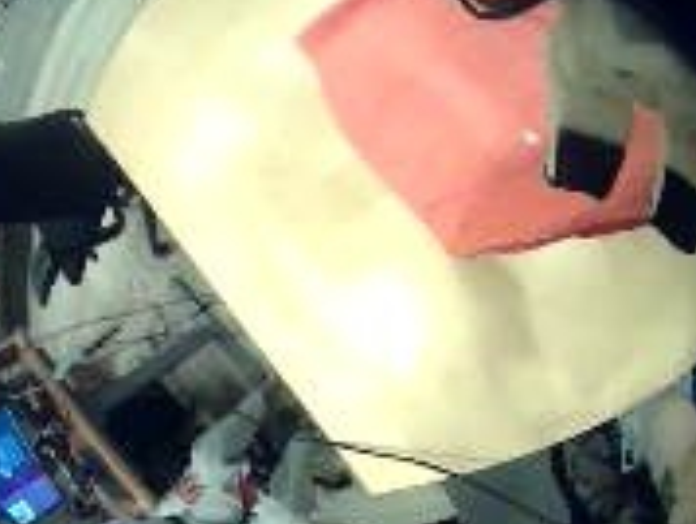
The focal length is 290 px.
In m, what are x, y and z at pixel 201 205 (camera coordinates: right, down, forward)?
(-0.174, -0.080, 0.345)

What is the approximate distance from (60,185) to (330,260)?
760mm

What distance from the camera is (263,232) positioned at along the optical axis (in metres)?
0.331

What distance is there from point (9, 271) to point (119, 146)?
140.20 inches

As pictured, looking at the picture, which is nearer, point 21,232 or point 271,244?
point 271,244

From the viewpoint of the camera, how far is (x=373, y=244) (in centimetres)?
30.3

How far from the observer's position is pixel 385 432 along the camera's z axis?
0.332m

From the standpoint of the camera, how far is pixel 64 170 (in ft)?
1.857

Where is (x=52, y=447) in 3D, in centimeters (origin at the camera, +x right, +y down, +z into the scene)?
(-139.4, 77.9, 72.3)

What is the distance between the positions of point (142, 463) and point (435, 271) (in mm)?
1897

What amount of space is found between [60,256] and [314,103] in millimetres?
792

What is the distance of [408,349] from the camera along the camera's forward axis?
310 millimetres

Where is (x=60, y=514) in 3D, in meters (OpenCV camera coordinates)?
(-1.868, 1.532, 0.789)

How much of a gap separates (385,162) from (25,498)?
6.662ft

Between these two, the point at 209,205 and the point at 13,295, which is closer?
the point at 209,205

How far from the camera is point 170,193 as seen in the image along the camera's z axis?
0.355m

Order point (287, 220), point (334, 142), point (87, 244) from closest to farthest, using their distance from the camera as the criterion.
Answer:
point (334, 142) → point (287, 220) → point (87, 244)

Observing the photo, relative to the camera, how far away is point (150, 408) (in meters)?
1.395

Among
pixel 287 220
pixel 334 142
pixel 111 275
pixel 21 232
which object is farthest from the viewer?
pixel 21 232

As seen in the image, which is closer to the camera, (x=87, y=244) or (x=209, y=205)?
(x=209, y=205)

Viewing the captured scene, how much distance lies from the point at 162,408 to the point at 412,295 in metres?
1.905

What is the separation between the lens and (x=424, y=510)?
1.175 m

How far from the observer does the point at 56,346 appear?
1.969 m
